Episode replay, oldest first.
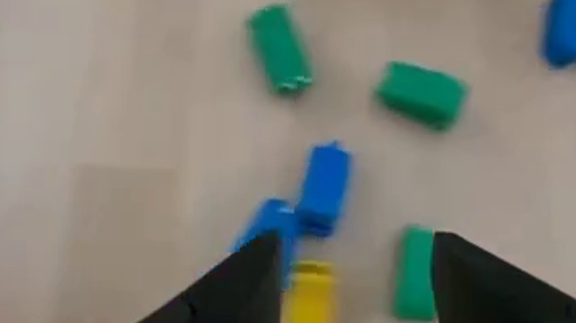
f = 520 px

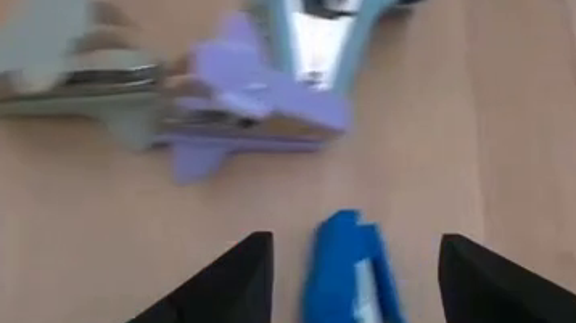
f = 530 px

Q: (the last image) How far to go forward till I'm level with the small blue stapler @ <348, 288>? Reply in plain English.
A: The small blue stapler @ <348, 288>: 1.0 inches.
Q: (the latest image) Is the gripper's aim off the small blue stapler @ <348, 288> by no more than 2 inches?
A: Yes.
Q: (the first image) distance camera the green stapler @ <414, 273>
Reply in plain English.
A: Roughly 8.4 inches from the viewpoint.
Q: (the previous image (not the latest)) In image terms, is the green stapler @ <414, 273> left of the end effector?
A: No.
